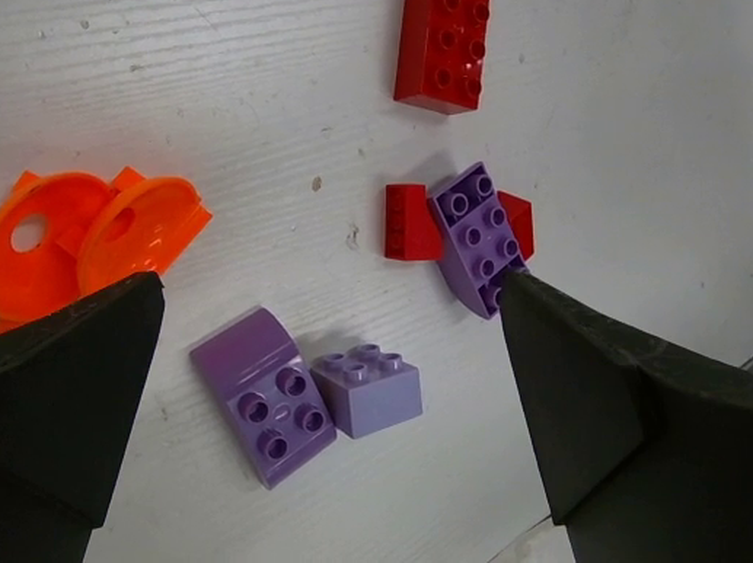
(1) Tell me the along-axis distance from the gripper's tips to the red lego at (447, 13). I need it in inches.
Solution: 5.1 in
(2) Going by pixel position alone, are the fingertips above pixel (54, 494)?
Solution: Yes
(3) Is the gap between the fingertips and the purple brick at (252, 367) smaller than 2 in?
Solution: No
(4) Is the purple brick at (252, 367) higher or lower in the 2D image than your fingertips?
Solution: Lower
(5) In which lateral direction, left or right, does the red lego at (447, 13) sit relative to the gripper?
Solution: Right
